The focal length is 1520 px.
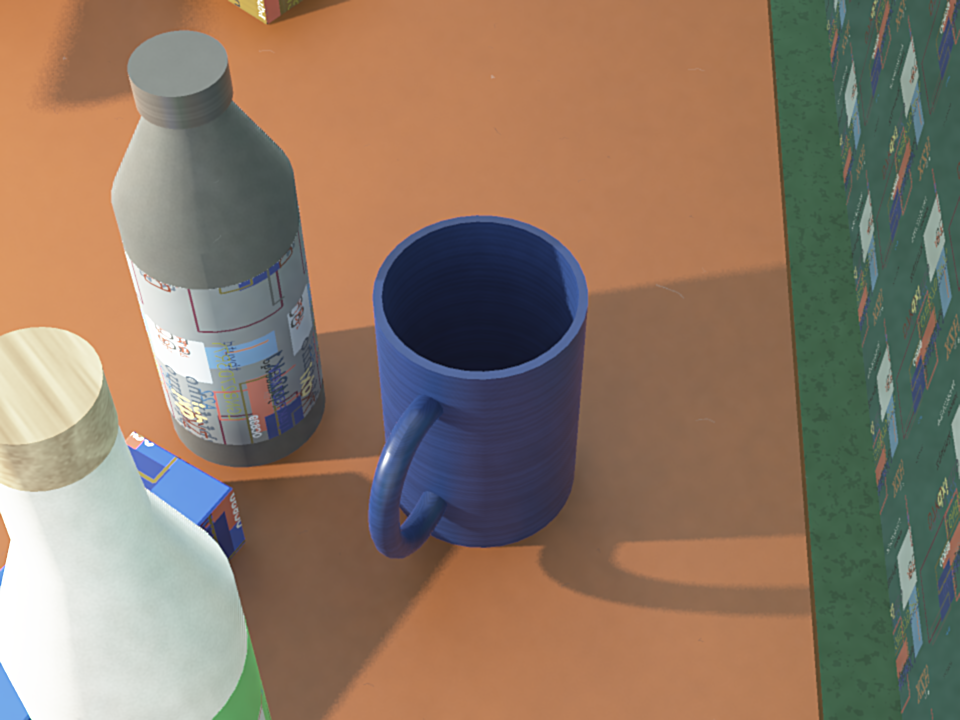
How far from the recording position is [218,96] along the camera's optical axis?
0.457 metres

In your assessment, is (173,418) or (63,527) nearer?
(63,527)

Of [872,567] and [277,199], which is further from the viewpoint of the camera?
[872,567]

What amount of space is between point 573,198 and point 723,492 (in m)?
0.160

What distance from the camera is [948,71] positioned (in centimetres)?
130.5

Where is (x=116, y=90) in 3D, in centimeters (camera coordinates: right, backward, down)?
(-16.8, -70.5, -12.5)

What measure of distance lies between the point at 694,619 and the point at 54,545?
26.9 cm

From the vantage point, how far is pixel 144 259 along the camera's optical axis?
1.612 feet

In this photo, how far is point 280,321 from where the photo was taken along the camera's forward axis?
1.713 ft

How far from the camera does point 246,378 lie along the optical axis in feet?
1.751

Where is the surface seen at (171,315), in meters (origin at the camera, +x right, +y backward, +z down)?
(-0.103, -0.509, -0.015)

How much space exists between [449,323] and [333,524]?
0.280 ft

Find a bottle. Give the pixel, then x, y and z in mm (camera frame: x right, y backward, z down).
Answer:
(217, 259), at (-83, -484, -32)

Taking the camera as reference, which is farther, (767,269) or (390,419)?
(767,269)

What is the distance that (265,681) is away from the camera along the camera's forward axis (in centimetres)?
52.1

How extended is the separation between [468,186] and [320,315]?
0.311 ft

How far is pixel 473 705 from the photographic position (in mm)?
515

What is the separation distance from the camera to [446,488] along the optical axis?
0.526 metres
